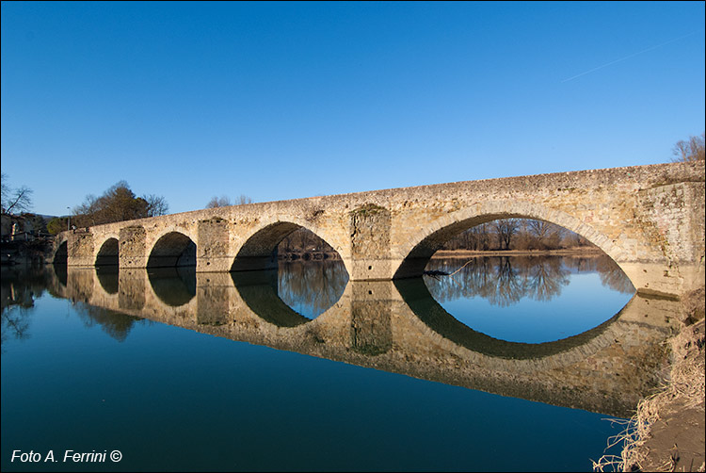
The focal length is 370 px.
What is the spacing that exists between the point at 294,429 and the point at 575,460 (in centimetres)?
237

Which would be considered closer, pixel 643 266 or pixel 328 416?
pixel 328 416

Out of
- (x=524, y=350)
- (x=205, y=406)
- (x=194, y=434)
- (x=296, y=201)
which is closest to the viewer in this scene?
(x=194, y=434)

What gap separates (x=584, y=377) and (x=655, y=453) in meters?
2.18

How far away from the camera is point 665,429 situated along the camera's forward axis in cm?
314

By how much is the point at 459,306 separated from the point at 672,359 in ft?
19.2

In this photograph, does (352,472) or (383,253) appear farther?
(383,253)

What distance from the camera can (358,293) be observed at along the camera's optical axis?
13078 mm

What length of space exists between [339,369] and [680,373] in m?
4.02

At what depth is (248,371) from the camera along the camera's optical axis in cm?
524

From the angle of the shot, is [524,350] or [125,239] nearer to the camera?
[524,350]

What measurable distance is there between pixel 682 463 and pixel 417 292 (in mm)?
10550

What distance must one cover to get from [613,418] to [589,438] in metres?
0.61

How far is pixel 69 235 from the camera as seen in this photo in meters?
33.8

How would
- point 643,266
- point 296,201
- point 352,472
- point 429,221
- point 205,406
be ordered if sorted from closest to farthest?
point 352,472, point 205,406, point 643,266, point 429,221, point 296,201

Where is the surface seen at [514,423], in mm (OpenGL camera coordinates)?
(1565, -1811, -3609)

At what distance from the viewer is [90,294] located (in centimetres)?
1417

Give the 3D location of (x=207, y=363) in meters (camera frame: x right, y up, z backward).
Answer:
(-2.22, -1.93, -5.67)

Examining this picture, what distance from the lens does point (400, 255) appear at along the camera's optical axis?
585 inches

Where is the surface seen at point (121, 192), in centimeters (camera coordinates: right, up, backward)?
(-2692, 510, -4338)

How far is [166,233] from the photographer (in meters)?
24.6

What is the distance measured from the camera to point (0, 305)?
10984 mm

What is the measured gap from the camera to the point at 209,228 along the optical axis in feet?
69.7
